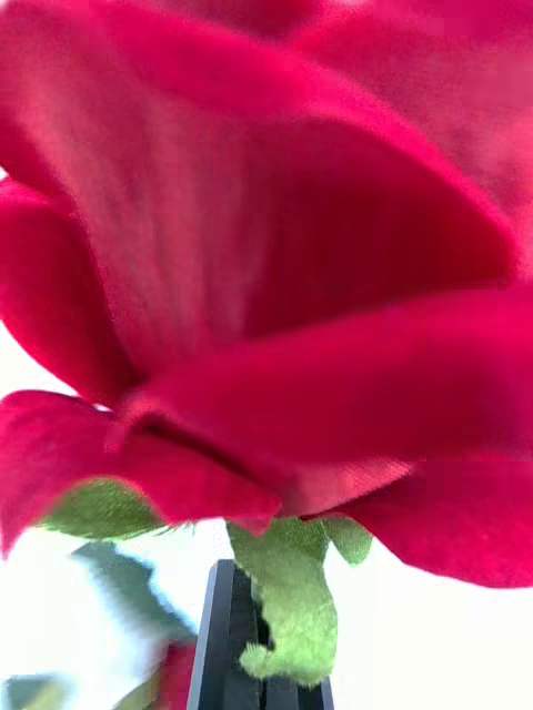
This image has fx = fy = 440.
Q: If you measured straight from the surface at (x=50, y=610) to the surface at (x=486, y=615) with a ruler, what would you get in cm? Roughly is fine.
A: It comes to 42 cm.
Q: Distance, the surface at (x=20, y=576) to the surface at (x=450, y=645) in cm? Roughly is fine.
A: About 39 cm.
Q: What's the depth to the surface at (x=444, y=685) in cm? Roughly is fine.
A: Estimated at 40 cm.
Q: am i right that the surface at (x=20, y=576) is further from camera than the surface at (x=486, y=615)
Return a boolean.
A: false
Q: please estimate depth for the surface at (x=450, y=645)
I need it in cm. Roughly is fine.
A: Depth: 41 cm.
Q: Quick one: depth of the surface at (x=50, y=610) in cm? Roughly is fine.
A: It's 25 cm away.
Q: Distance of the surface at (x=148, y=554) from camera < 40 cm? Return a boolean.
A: true
